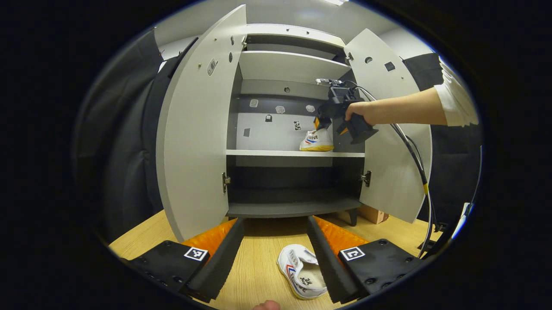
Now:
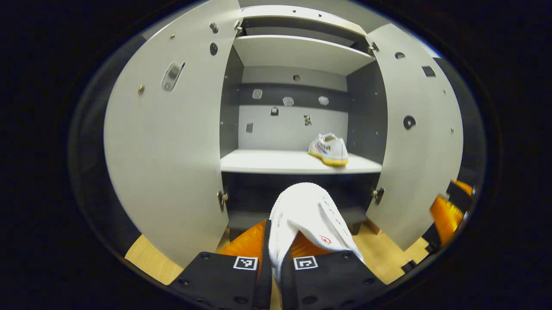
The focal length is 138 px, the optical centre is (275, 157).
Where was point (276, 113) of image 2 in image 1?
[270, 119]
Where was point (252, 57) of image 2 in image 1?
[250, 71]
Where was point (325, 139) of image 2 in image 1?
[312, 133]
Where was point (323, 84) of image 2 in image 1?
[309, 94]
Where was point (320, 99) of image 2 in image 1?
[307, 107]
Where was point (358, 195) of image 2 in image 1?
[348, 188]
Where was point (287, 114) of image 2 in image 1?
[279, 121]
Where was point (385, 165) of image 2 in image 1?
[367, 151]
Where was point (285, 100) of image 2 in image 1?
[277, 109]
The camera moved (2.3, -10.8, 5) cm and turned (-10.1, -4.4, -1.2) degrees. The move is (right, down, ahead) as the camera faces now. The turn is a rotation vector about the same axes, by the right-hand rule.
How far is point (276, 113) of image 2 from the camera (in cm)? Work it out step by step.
Match in image 1: (270, 119)
Lens distortion: too large to triangulate
Depth ~ 53.7 cm
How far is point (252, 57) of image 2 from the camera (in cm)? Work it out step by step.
Match in image 1: (250, 71)
Lens distortion: too large to triangulate
Depth ~ 40.9 cm
